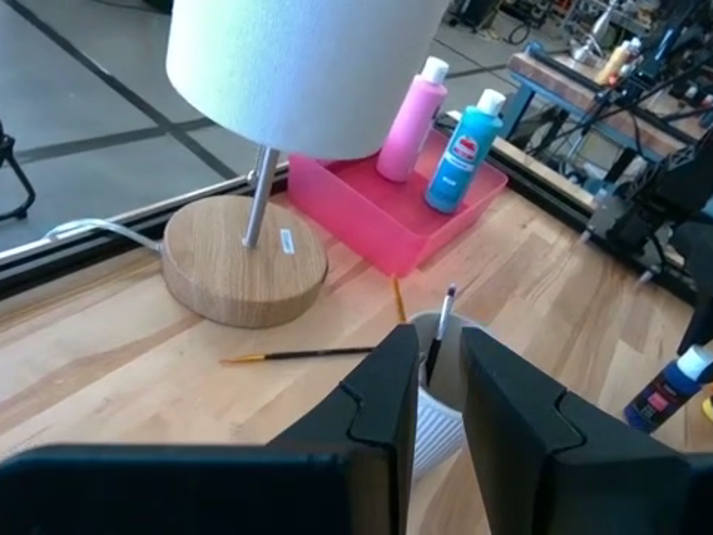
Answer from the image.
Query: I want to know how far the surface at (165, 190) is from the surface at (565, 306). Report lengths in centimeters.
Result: Roughly 175.9 cm.
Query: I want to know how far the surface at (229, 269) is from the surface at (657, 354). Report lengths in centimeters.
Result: Roughly 51.3 cm.
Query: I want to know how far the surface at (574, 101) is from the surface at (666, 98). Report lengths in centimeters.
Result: Roughly 59.5 cm.
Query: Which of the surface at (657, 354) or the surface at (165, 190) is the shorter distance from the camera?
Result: The surface at (657, 354).
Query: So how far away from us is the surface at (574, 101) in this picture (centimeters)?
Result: Roughly 163.0 cm.
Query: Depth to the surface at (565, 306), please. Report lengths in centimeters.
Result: Roughly 57.7 cm.
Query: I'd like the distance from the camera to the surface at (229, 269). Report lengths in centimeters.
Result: Roughly 40.2 cm.
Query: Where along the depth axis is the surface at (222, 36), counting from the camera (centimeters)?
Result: Roughly 26.0 cm.
